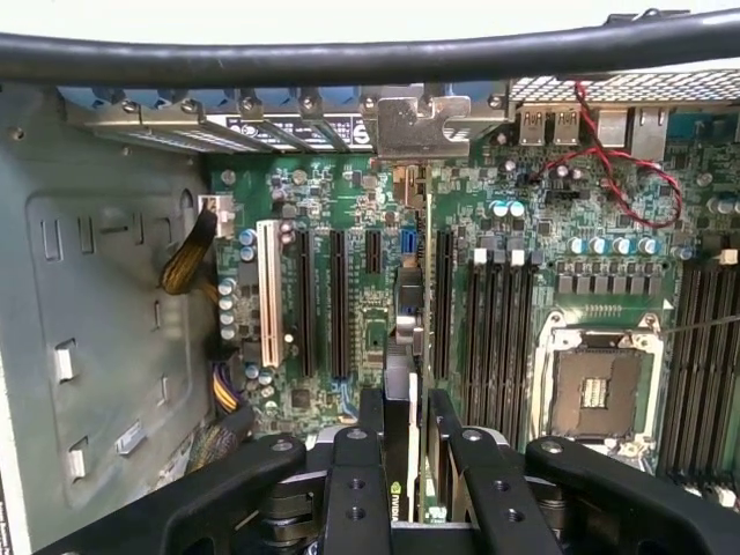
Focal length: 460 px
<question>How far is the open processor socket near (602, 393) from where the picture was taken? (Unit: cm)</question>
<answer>27.7</answer>
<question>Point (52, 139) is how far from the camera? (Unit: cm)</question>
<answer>14.9</answer>
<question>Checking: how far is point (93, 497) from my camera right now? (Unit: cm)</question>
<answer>17.4</answer>
